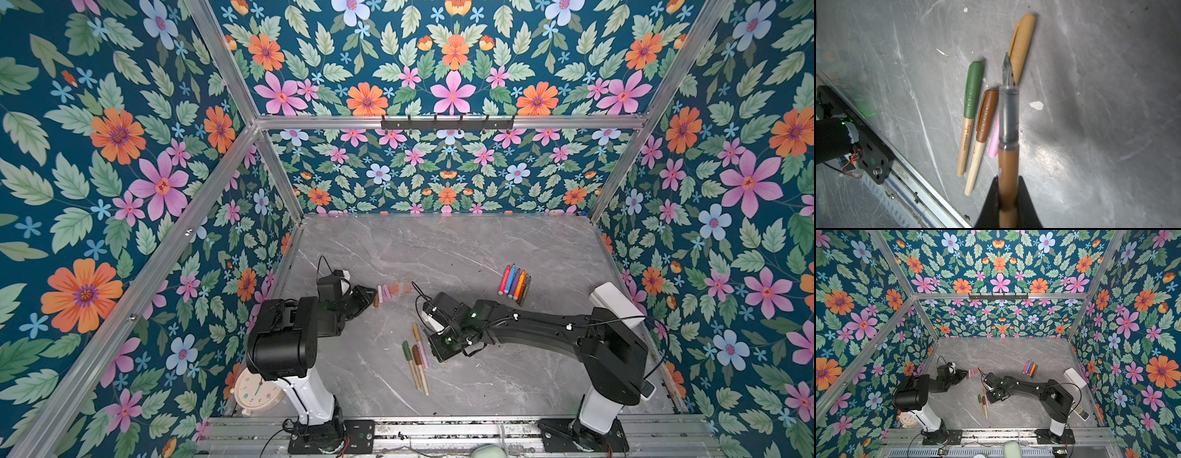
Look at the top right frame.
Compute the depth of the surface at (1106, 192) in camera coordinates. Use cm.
12.3 centimeters
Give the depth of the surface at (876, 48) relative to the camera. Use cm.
18.6 centimeters
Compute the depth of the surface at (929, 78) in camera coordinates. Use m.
0.165 meters
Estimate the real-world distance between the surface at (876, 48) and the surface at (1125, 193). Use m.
0.346 meters
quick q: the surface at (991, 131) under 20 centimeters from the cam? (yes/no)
yes
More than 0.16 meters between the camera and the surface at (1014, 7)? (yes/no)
no
